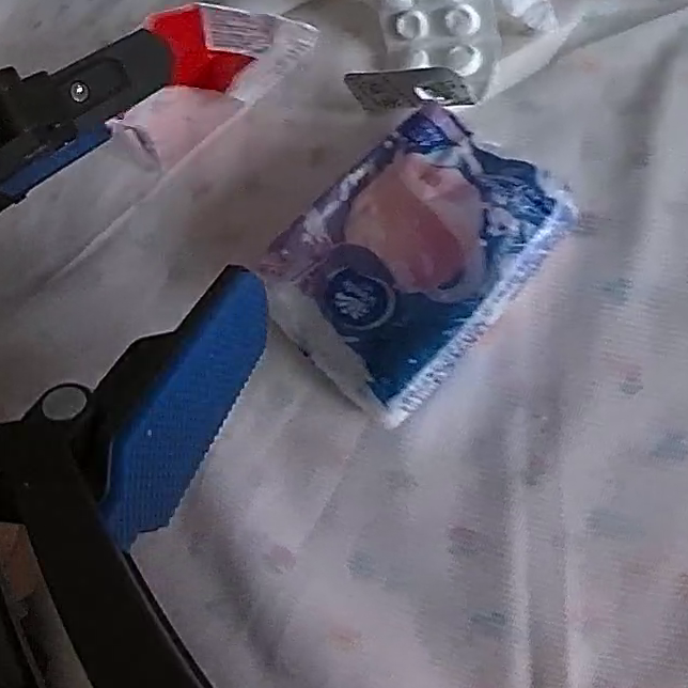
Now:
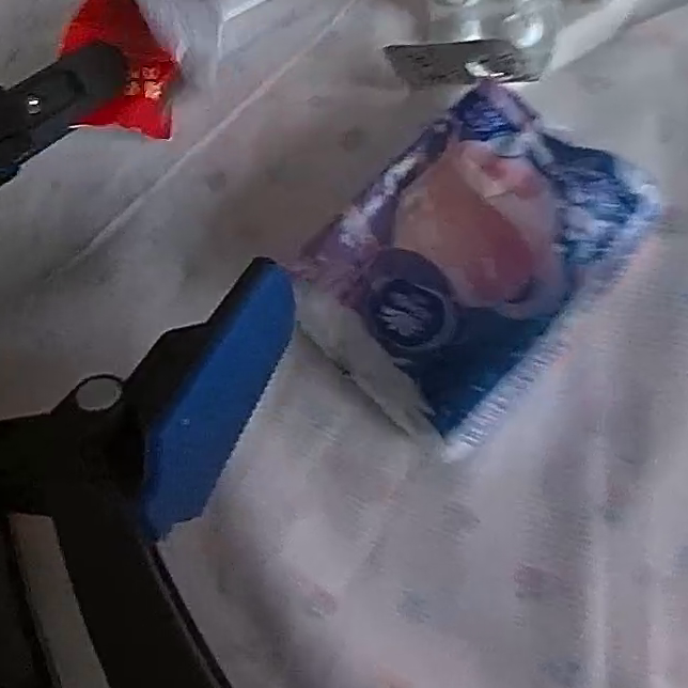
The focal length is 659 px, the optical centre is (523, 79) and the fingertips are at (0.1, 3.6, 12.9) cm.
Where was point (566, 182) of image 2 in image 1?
[491, 187]
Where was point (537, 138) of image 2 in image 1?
[470, 151]
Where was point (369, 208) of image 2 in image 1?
[326, 211]
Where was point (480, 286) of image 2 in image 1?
[418, 277]
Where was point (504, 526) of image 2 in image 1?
[439, 488]
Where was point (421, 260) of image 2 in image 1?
[369, 254]
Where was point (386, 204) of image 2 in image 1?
[340, 207]
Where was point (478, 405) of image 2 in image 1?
[414, 377]
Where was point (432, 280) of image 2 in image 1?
[377, 271]
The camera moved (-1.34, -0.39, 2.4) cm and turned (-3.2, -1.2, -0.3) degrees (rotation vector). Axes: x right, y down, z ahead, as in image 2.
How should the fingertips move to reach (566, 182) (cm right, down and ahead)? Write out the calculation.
Match in image 1: (491, 187)
Lens distortion: small
Without the rotation = (491, 187) rotated by (3.2, 1.2, 0.3) degrees = (505, 149)
Parallax in x = 505 − 566 = -61 px
Pixels from centre = 505 − 523 = -18 px
Depth = (focal length × move right − pixels from centre × move ahead) ÷ parallax = (659 × (-1.34) − (-18) × 2.4) ÷ (-61) = (-883.06 − (-43.2)) ÷ (-61) = -839.86 ÷ (-61) = 13.8 cm
Right of the camera = (x − centre x) × depth ÷ focal length = (566 − 523) × 13.8 ÷ 659 = 0.9 cm
Down from the camera = (y − centre y) × depth ÷ focal length = (182 − 79) × 13.8 ÷ 659 = 2.2 cm
From the fingertips = (right, down, depth) − fingertips = (0.9, 2.2, 13.8) − (0.1, 3.6, 12.9) = (0.8, -1.4, 0.9) cm
Would closing now pinch that exact spot? maybe
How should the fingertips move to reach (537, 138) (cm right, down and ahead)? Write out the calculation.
Match in image 1: (470, 151)
Lens distortion: small
Without the rotation = (470, 151) rotated by (3.2, 1.2, 0.3) degrees = (484, 114)
Parallax in x = 484 − 537 = -53 px
Pixels from centre = 484 − 523 = -39 px
Depth = (focal length × move right − pixels from centre × move ahead) ÷ parallax = (659 × (-1.34) − (-39) × 2.4) ÷ (-53) = (-883.06 − (-93.6)) ÷ (-53) = -789.46 ÷ (-53) = 14.9 cm
Right of the camera = (x − centre x) × depth ÷ focal length = (537 − 523) × 14.9 ÷ 659 = 0.3 cm
Down from the camera = (y − centre y) × depth ÷ focal length = (138 − 79) × 14.9 ÷ 659 = 1.3 cm
From the fingertips = (right, down, depth) − fingertips = (0.3, 1.3, 14.9) − (0.1, 3.6, 12.9) = (0.2, -2.3, 2.0) cm
Would closing now pinch that exact spot? no
